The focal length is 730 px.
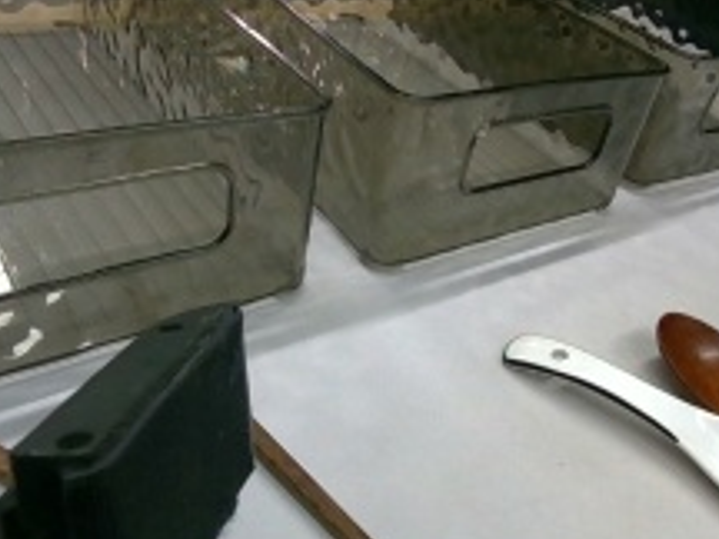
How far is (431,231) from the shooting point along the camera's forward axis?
0.963ft

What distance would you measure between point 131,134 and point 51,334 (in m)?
0.068

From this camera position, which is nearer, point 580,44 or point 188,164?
point 188,164

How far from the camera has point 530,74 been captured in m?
0.398

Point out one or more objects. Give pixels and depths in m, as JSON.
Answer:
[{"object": "white soup spoon", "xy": [690, 427], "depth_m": 0.228}]

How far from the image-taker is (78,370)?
233 mm

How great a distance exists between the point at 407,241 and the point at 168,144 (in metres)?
0.111

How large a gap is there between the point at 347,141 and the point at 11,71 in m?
0.194

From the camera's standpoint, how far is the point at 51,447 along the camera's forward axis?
7.0 cm

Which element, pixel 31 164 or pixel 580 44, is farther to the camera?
pixel 580 44

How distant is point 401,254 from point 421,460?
0.097m

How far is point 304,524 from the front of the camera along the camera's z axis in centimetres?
20.0

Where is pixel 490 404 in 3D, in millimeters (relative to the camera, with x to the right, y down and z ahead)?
(45, 46, 244)

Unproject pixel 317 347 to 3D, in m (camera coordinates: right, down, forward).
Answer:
(-0.014, 0.027, 0.256)

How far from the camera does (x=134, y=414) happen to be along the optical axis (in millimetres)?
76

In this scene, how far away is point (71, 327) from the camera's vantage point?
23.0 centimetres

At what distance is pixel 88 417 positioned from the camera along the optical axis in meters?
0.076

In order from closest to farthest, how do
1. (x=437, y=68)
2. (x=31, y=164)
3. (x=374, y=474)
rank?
(x=31, y=164) < (x=374, y=474) < (x=437, y=68)
